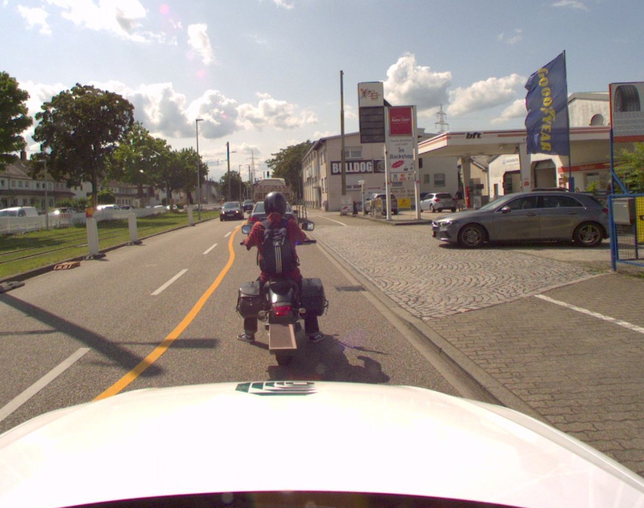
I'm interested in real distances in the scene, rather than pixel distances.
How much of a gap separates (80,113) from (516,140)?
31820 millimetres

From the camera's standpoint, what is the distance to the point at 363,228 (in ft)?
73.5

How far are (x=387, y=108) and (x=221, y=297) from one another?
20192mm

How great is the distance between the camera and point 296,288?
493cm

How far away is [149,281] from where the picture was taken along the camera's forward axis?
9109 millimetres

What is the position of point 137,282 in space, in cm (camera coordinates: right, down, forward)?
(-370, 55, 926)

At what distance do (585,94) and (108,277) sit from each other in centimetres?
3619

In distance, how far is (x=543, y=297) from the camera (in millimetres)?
7097

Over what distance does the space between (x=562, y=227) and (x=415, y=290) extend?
6716 millimetres

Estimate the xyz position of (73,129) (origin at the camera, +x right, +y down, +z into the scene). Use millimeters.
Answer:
(-21094, -10253, 37702)

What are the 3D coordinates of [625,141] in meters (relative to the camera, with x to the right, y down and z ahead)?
(5.08, -1.94, 8.69)

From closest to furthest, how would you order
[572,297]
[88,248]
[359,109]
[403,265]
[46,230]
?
[572,297]
[403,265]
[88,248]
[359,109]
[46,230]

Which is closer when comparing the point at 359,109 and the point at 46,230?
the point at 359,109

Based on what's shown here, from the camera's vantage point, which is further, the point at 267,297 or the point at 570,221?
the point at 570,221

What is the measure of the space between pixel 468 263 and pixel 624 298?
12.2 ft

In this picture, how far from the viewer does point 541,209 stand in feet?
42.3

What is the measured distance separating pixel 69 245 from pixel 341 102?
23579mm

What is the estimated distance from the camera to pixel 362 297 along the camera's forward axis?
25.4 feet

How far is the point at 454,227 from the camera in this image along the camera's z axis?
43.0 feet

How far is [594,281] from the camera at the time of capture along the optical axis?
804 centimetres

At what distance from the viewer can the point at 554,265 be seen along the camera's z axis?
9694 millimetres

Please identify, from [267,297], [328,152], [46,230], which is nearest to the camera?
[267,297]

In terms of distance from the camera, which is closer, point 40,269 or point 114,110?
point 40,269
